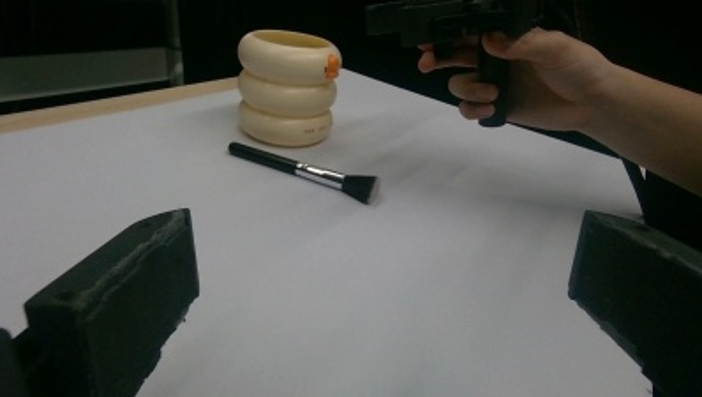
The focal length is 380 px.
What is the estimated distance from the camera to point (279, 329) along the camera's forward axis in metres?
0.211

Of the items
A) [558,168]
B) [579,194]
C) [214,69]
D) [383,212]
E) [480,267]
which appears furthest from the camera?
[214,69]

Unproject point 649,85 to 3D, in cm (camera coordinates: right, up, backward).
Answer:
(24.3, 9.2, -30.9)

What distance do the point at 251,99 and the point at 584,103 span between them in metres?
0.298

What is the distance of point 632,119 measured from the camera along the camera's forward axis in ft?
1.031

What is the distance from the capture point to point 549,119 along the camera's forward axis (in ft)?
1.102

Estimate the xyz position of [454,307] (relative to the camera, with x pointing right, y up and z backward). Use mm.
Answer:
(66, -70, -246)

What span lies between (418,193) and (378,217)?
0.212ft

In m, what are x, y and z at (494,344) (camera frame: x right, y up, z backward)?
(0.085, -0.087, -0.227)

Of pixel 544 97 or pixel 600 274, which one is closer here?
pixel 600 274

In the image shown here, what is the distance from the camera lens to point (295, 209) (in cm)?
30.9

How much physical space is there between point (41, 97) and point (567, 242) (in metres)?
1.813

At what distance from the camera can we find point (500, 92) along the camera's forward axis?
0.324 meters

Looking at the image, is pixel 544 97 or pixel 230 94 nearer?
pixel 544 97

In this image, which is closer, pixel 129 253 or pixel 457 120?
pixel 129 253

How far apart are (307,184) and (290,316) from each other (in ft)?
0.490

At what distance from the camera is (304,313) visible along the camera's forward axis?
22.4 centimetres

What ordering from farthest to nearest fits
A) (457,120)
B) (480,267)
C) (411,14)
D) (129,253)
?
(457,120), (480,267), (411,14), (129,253)

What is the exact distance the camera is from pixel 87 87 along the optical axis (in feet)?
5.050

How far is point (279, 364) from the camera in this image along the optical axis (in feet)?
0.634

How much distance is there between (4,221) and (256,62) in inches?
8.86

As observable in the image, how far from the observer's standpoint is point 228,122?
0.425 m

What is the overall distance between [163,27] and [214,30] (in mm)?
256
